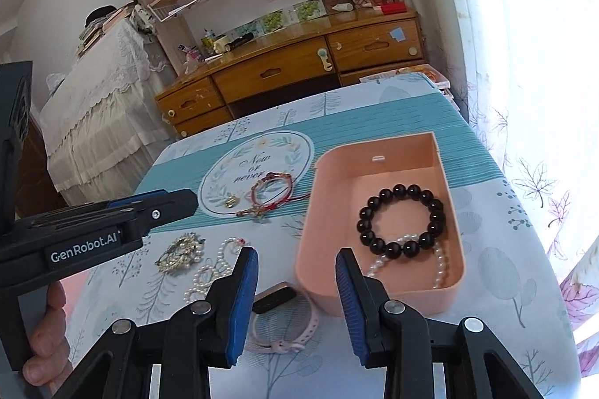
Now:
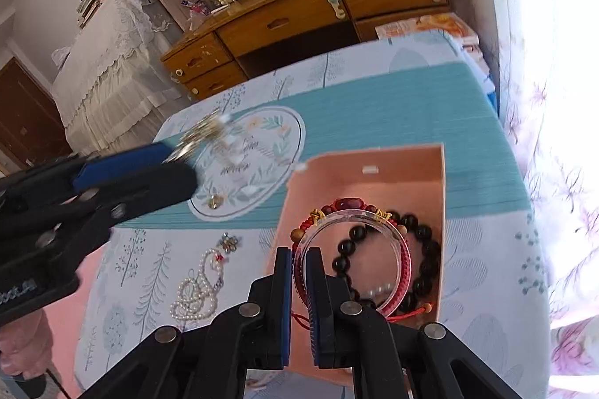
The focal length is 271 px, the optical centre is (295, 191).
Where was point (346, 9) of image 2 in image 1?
[333, 62]
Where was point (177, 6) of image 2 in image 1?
[174, 50]
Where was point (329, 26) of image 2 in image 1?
[316, 78]
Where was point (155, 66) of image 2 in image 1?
[148, 105]
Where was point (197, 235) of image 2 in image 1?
[214, 229]
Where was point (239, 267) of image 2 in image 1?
[262, 248]
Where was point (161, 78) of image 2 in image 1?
[152, 117]
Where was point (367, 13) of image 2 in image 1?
[351, 66]
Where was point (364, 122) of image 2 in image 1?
[364, 136]
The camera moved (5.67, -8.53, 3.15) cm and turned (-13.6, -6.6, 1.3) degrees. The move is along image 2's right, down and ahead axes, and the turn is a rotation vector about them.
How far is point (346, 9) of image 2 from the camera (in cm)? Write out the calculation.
Match in image 1: (333, 62)
Lens distortion: too large to triangulate
Depth by eye ~ 70.4 cm
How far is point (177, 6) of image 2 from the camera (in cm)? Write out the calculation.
Match in image 1: (174, 50)
Lens distortion: too large to triangulate
Depth by eye ~ 102.7 cm
